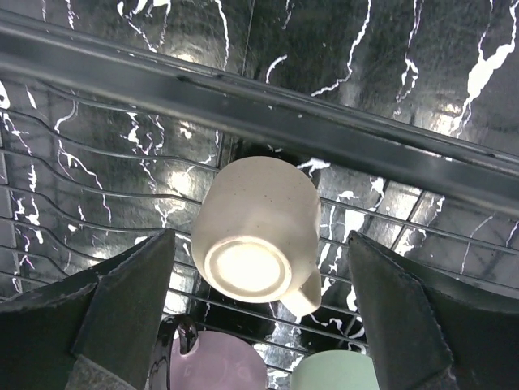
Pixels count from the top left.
Is the beige cup located at (255, 237) too wide relative to a 4cm gripper opening? Yes
Which way, closer to the camera or farther from it, must the pink cup located at (206, 359) be carried to arrive at the beige cup located at (255, 237)? closer
Going by the photo, to move the rack located at (73, 68) to where the beige cup located at (255, 237) is, would you go right or left? right
Is the rack located at (73, 68) positioned on the right or on the left of the pink cup located at (206, 359), as seen in the image? left
Which direction in the image, down or up, should the rack located at (73, 68) be moved toward the pink cup located at (206, 359)? down
Relative to the photo, should the rack located at (73, 68) be pushed down or up so it arrives at the beige cup located at (255, 237)? down
